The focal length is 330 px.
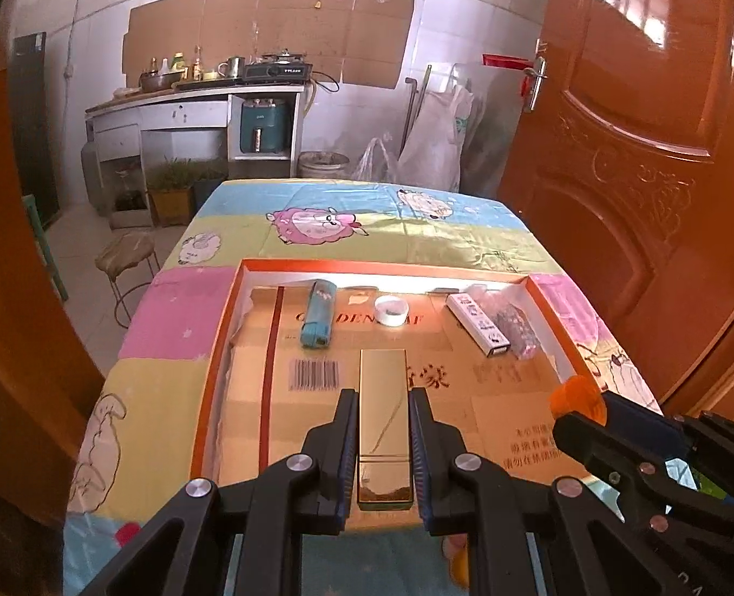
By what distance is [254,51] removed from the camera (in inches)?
57.35

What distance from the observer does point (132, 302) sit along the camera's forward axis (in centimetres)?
113.0

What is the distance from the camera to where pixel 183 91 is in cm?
113.7

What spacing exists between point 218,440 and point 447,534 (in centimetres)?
17.3

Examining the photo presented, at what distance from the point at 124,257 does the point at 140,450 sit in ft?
3.481

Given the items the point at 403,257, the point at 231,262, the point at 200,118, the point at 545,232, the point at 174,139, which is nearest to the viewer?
the point at 231,262

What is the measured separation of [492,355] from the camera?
0.276 meters

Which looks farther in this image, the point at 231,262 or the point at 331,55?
the point at 331,55

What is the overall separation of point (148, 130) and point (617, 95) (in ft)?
6.254

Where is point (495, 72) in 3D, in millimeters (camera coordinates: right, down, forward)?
(685, -1269, 1434)

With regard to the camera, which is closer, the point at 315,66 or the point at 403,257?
the point at 403,257

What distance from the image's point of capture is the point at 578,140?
2.089 ft

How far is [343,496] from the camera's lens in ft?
0.231

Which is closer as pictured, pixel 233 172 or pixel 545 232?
pixel 545 232

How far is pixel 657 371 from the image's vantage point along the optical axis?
44.0 centimetres

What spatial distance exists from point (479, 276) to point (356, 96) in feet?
5.921

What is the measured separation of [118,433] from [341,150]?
6.495ft

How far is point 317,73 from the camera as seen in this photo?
1571 mm

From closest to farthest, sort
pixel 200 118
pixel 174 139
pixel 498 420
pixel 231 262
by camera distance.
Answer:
1. pixel 498 420
2. pixel 231 262
3. pixel 200 118
4. pixel 174 139

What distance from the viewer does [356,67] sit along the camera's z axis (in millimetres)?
1610

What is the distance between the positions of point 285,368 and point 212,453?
84 millimetres

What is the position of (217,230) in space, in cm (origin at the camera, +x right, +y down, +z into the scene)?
(-19.4, -8.9, 39.4)

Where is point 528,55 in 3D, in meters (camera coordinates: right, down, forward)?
(0.941, -1.490, 1.432)
